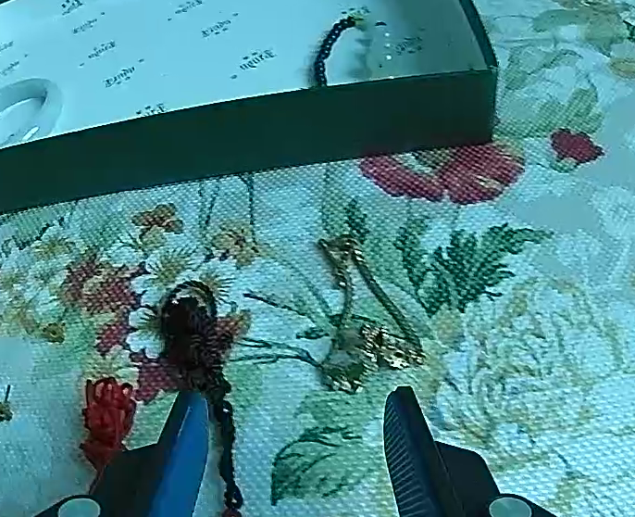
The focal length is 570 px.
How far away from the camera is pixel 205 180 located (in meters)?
0.226

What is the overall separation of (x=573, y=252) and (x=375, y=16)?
17.0cm

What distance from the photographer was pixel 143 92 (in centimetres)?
27.2

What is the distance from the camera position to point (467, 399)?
15.4 centimetres

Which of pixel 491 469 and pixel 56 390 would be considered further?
pixel 56 390

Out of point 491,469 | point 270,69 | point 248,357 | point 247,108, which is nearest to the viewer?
point 491,469

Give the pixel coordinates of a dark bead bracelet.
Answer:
(328,47)

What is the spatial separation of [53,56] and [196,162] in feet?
0.604

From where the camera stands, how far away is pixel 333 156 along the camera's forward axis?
217 millimetres

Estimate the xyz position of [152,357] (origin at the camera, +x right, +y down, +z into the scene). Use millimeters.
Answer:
(-54, 32, 178)

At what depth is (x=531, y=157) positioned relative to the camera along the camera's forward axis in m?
0.206

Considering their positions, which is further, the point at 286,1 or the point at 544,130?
the point at 286,1

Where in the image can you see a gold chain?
[356, 313]

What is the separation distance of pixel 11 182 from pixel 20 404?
0.327 feet

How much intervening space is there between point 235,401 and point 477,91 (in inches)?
5.21

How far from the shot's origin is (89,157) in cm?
21.0

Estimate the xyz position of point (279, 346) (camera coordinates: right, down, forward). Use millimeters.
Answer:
(-12, 27, 175)

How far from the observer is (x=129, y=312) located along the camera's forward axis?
0.626 feet

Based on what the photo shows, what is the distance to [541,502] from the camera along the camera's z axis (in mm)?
132
